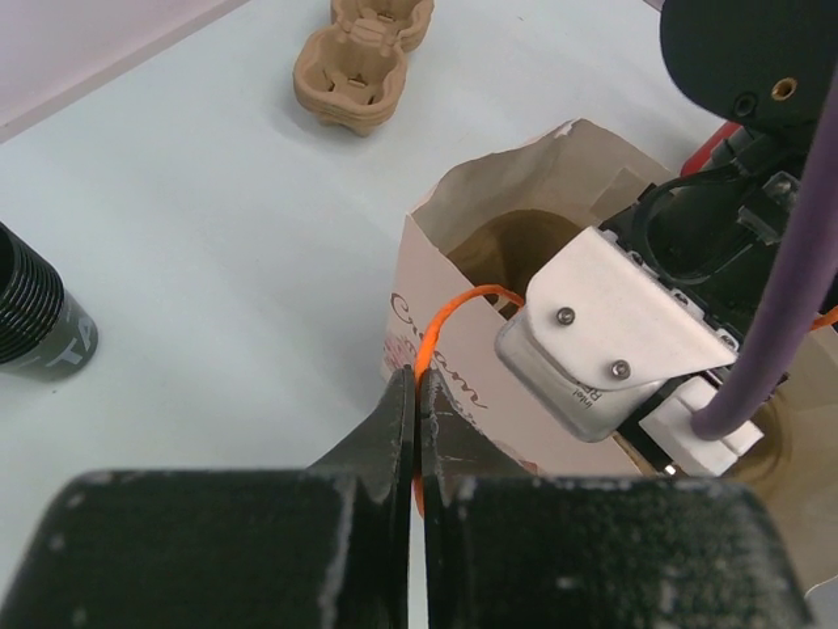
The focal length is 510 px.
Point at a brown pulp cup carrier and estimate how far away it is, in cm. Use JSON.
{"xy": [350, 68], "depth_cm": 54.8}
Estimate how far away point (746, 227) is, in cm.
17.8
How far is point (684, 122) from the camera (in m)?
0.63
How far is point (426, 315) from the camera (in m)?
0.26
